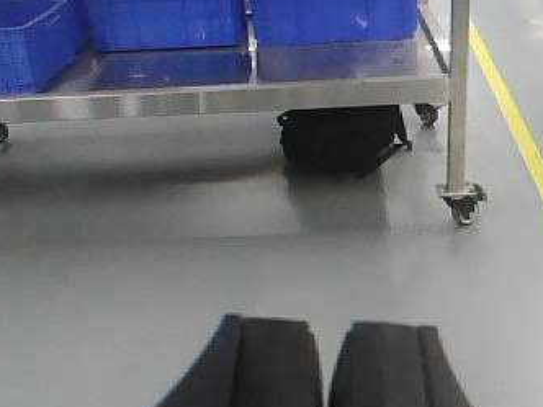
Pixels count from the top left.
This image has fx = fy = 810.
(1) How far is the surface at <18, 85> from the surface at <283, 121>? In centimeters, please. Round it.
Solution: 77cm
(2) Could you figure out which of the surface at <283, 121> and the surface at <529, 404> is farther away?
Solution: the surface at <283, 121>
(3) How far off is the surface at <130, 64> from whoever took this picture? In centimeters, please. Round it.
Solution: 212cm
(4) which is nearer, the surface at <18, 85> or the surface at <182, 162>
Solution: the surface at <18, 85>
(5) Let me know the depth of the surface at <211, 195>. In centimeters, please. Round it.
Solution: 223cm
